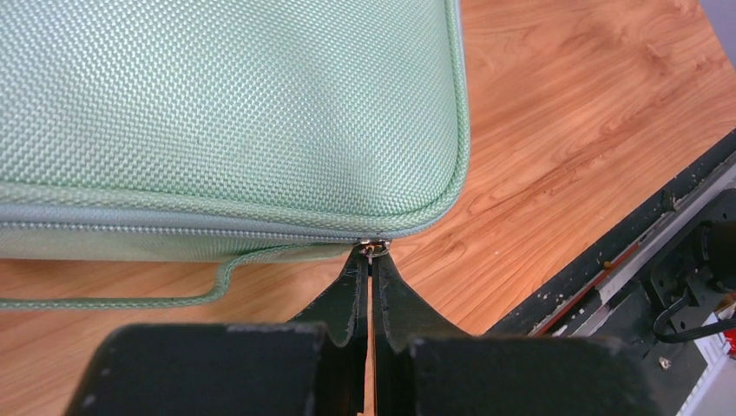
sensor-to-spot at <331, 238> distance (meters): 0.115
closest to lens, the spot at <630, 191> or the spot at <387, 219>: spot at <387, 219>
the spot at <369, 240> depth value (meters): 0.119
